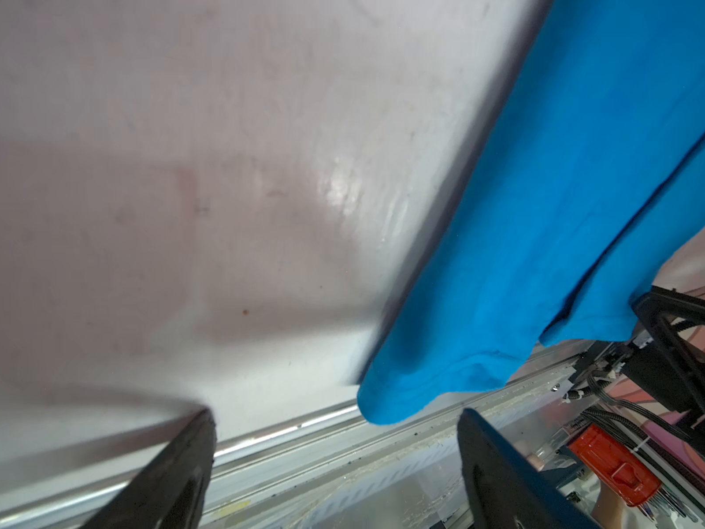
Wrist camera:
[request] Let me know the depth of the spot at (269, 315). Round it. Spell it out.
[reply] three inches
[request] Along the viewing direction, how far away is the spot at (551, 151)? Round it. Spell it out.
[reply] three inches
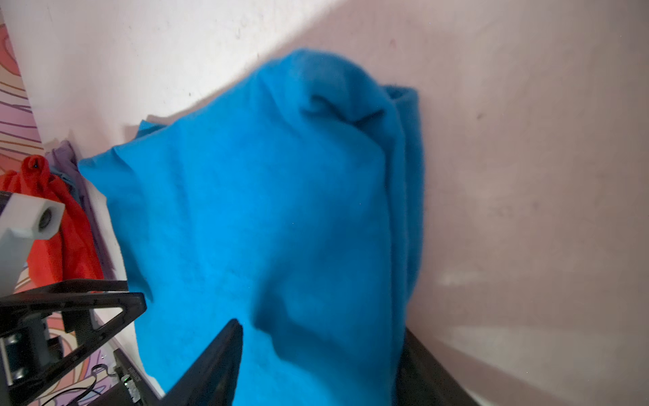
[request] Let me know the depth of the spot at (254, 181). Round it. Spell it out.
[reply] three inches
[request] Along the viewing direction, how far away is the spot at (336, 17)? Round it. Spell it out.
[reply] three inches
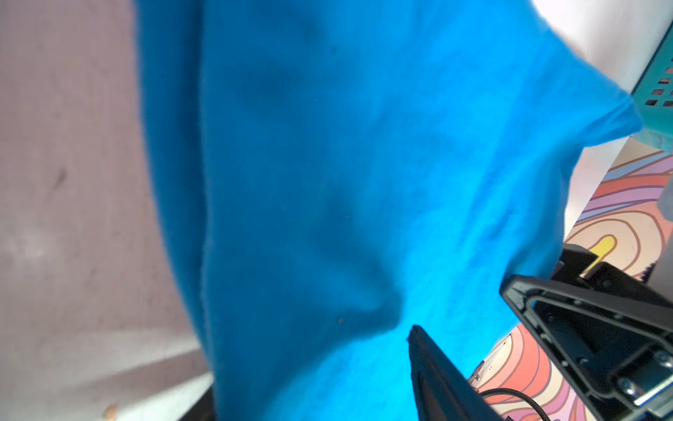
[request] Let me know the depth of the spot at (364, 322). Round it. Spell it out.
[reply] four inches
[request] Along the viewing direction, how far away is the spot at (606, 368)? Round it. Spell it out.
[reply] five inches
